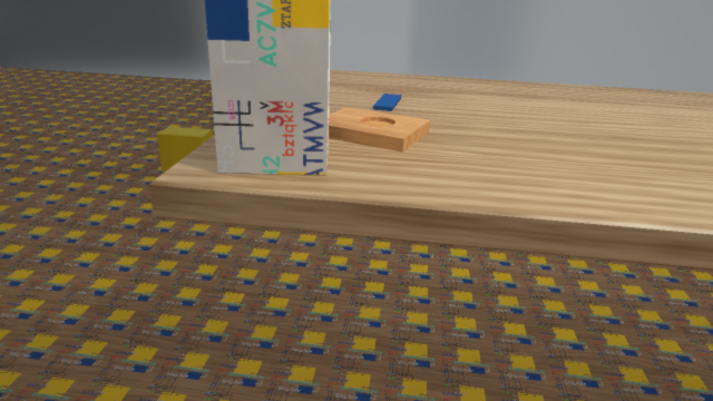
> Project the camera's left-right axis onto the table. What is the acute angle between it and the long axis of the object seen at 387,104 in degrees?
76
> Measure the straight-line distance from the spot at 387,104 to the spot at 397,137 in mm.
159
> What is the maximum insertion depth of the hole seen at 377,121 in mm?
4
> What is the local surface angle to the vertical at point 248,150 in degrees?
0
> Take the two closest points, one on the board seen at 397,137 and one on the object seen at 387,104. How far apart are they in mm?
53
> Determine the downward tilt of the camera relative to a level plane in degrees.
24
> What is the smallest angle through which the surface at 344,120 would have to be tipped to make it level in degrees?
0
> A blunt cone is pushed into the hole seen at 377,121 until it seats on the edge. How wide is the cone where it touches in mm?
35
